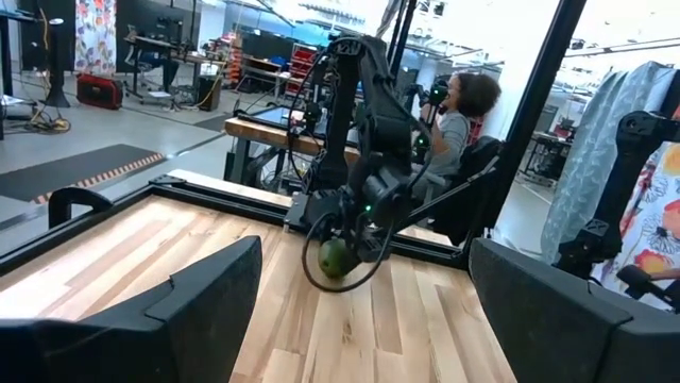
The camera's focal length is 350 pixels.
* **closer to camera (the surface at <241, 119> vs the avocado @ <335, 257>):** the avocado @ <335, 257>
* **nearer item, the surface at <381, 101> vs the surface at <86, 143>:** the surface at <381, 101>
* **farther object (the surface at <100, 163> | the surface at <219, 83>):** the surface at <219, 83>
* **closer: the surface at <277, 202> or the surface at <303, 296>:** the surface at <303, 296>
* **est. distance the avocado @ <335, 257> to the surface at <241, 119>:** 1.41 meters
